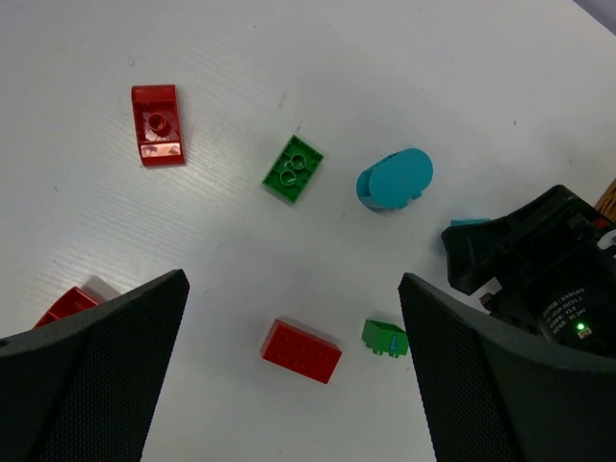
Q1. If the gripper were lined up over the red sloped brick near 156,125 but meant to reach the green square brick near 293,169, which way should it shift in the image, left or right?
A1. right

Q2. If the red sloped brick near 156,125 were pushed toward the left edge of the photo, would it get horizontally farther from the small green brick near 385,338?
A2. yes

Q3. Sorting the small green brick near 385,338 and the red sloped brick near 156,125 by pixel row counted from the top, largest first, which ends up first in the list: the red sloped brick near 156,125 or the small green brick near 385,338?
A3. the small green brick

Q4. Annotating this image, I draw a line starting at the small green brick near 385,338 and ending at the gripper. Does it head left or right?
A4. left

